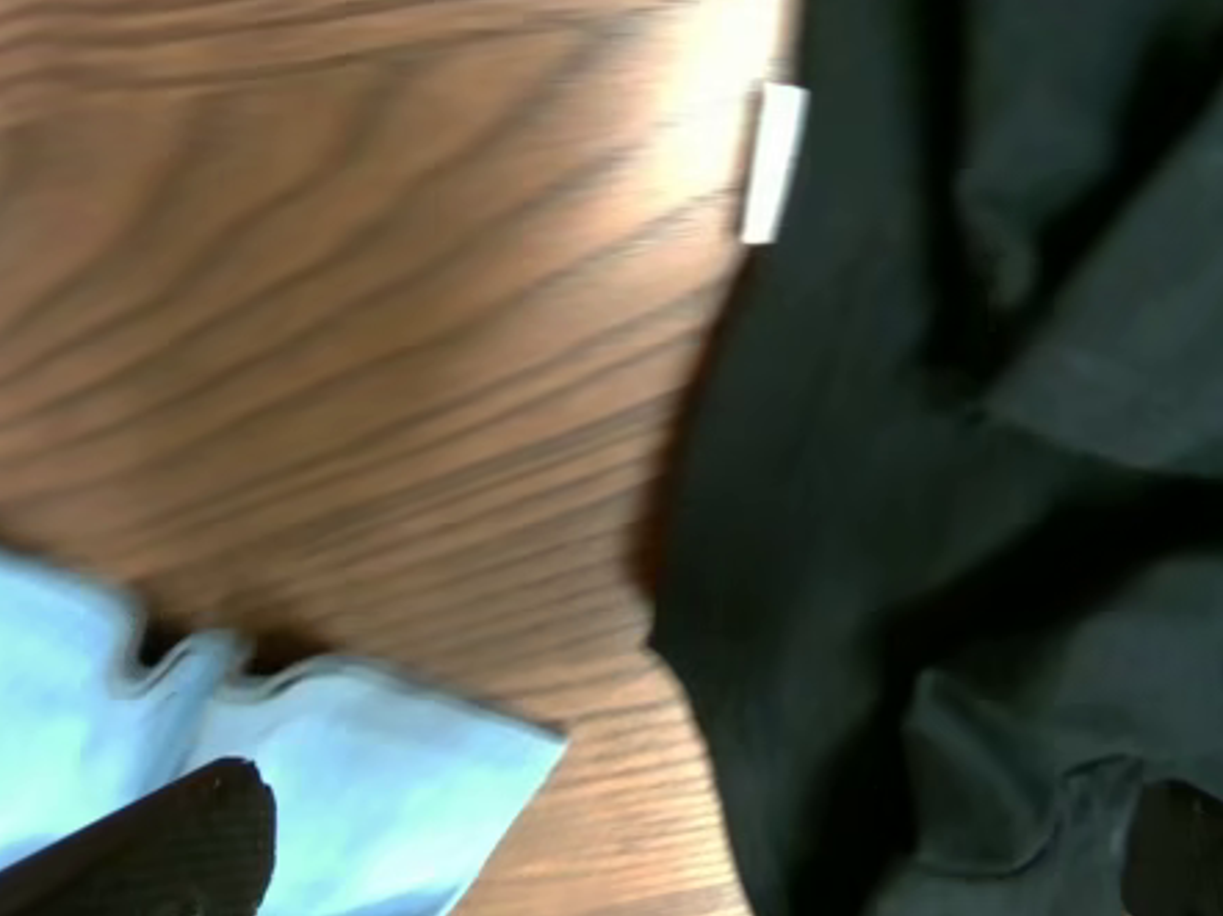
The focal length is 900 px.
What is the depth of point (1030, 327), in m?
0.145
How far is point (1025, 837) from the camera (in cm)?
17.3
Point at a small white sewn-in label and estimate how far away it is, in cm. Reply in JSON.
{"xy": [784, 98], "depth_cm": 15.3}
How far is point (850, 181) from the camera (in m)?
0.158
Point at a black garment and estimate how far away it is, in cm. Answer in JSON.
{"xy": [1127, 513], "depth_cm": 18.4}
